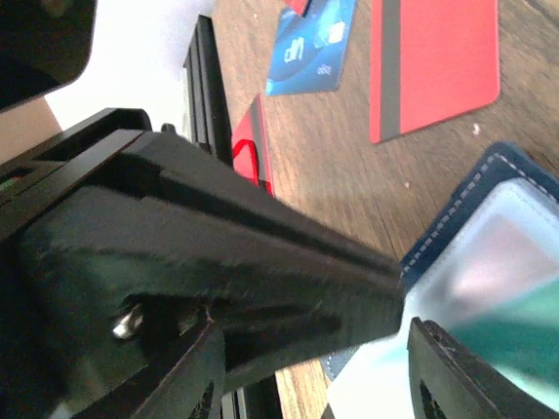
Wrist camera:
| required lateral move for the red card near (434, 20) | right |
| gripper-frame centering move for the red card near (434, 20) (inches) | 1.5 right / 2.9 up |
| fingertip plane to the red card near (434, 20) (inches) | 2.7 |
